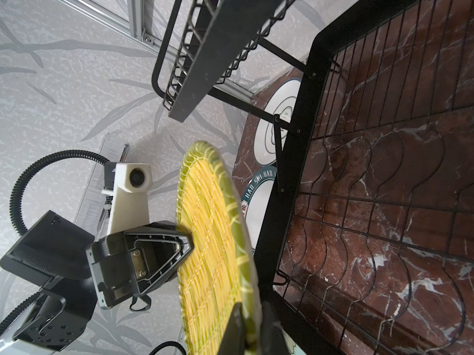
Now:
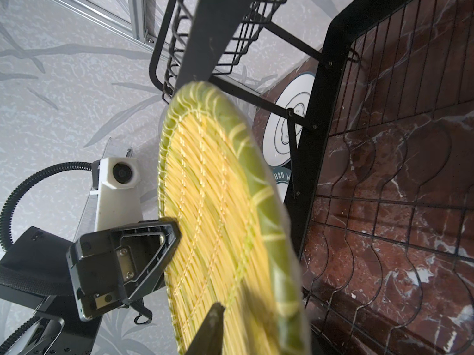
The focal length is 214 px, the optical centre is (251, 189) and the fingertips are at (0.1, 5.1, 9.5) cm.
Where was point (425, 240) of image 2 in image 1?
[383, 231]
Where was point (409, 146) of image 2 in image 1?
[374, 152]
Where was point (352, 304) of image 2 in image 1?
[324, 286]
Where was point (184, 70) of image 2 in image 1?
[184, 90]
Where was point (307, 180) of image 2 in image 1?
[291, 179]
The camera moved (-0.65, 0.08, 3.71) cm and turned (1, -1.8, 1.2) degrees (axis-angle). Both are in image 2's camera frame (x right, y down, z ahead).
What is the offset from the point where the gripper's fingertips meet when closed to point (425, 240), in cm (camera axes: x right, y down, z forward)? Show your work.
Match in image 1: (383, 231)
Lens distortion: small
With the camera's turn undone = (383, 231) rotated by (-1, 1.8, -1.2) degrees = (394, 233)
Disparity in x = 394 - 425 = -31 px
Pixels from centre = 394 - 251 = 143 px
Depth = (focal length * move right - pixels from centre * move ahead) / disparity = (214 * (-0.65) - 143 * 3.71) / (-31) = (-139.1 - 530.53) / (-31) = -669.63 / (-31) = 21.6 cm
Right of the camera ≈ 17.8 cm
Down from the camera ≈ 4.8 cm
Offset = (right, down, depth) - fingertips = (17.8, 4.8, 21.6) - (0.1, 5.1, 9.5) = (17.7, -0.3, 12.1) cm
Would the fingertips close on that exact spot? no
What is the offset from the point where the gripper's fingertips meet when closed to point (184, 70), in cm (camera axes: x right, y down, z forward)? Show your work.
Match in image 1: (184, 90)
Lens distortion: small
With the camera's turn undone = (184, 90) rotated by (-1, 1.8, -1.2) degrees = (190, 97)
Disparity in y = 97 - 70 = 27 px
Pixels from centre = 97 - 189 = -92 px
Depth = (focal length * move down - pixels from centre * move ahead) / disparity = (214 * 0.08 - (-92) * 3.71) / 27 = (17.12 - (-341.32)) / 27 = 358.44 / 27 = 13.3 cm
Right of the camera ≈ -4.2 cm
Down from the camera ≈ -7.0 cm
Offset = (right, down, depth) - fingertips = (-4.2, -7.0, 13.3) - (0.1, 5.1, 9.5) = (-4.3, -12.1, 3.8) cm
Would the fingertips close on that exact spot? no
